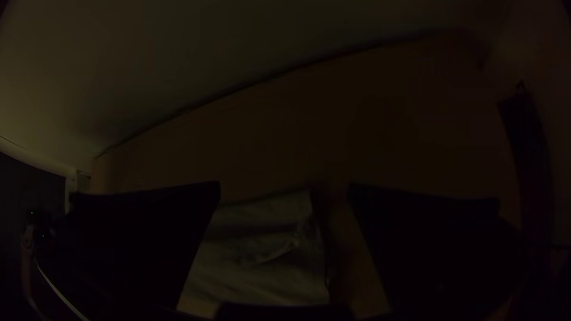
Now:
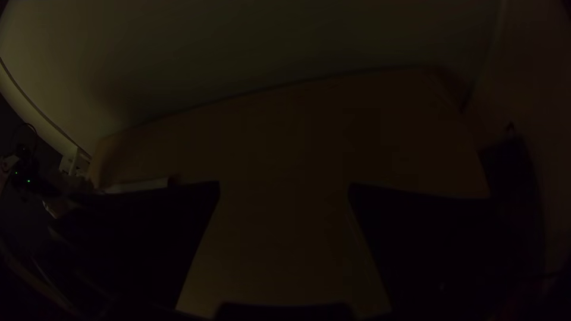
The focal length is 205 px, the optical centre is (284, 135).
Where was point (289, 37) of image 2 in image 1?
[274, 13]
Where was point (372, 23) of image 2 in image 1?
out of view
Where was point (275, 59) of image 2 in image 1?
[259, 43]
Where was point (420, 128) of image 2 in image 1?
[455, 124]
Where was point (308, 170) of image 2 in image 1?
[325, 195]
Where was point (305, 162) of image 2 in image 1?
[320, 184]
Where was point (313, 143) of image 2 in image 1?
[327, 157]
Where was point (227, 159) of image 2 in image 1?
[224, 184]
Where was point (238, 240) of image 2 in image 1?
[256, 277]
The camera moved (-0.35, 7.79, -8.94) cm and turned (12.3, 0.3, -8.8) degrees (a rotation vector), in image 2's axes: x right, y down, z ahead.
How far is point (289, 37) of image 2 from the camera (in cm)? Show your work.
Same point in image 1: (274, 13)
Lens distortion: too large to triangulate
Estimated depth ~ 36.8 cm
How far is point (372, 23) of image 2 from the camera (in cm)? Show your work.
Same point in image 1: out of view, so can't triangulate
Estimated depth ~ 33.1 cm
